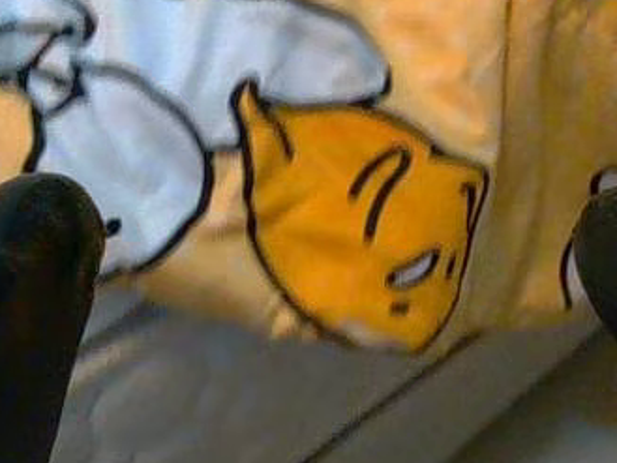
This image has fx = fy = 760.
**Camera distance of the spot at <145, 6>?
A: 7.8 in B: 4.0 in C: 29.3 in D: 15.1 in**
D

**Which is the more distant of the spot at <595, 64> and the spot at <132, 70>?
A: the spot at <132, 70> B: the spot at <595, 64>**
B

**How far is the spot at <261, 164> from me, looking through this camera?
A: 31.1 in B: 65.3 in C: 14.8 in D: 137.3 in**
C

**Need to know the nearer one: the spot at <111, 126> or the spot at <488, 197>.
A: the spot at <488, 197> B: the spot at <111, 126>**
B

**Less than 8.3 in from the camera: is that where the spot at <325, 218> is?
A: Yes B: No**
B

